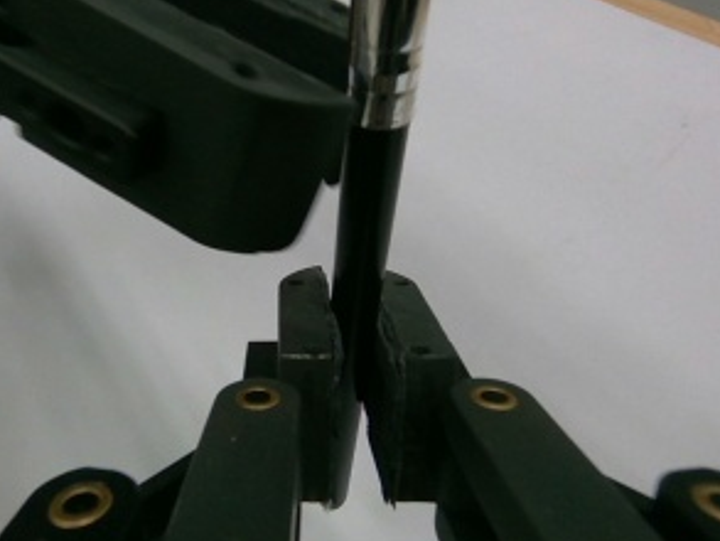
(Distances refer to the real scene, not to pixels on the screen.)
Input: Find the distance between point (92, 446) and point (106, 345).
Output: 3.6 cm
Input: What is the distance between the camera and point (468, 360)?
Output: 18.6 cm
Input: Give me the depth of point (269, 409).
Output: 6.6 cm
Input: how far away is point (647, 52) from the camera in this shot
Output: 35.1 cm
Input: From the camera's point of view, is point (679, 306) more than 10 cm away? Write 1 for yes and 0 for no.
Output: 1
